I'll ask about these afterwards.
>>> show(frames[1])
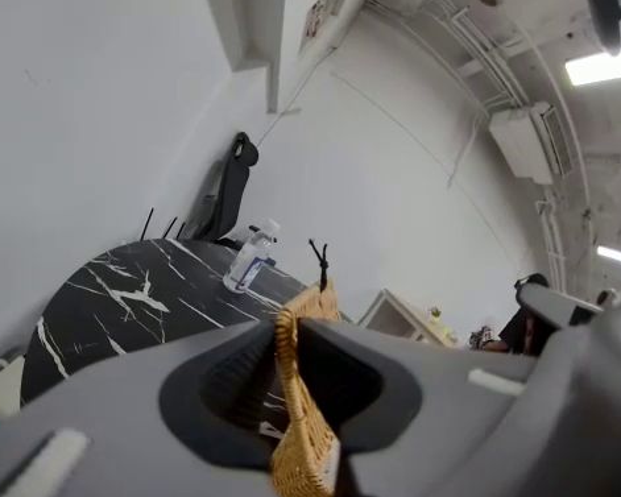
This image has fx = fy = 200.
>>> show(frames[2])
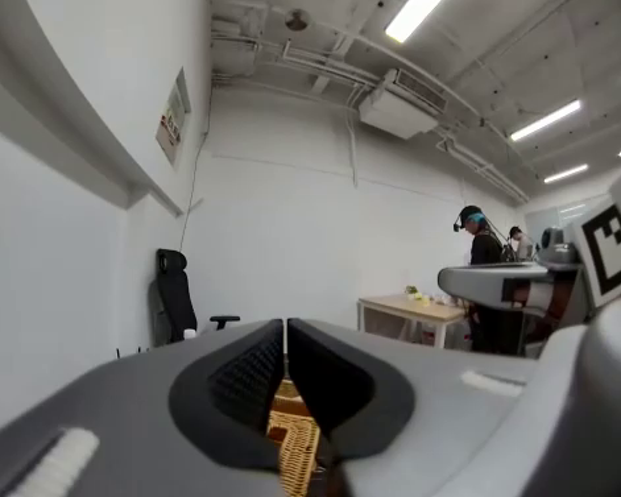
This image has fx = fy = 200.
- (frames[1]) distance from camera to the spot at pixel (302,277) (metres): 1.76
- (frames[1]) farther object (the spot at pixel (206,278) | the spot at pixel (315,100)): spot at pixel (315,100)
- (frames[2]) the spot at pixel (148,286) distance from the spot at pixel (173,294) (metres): 0.16
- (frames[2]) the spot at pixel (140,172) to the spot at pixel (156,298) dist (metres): 0.83
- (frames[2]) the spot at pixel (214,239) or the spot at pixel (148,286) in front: spot at pixel (148,286)
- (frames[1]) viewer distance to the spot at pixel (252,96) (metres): 0.78
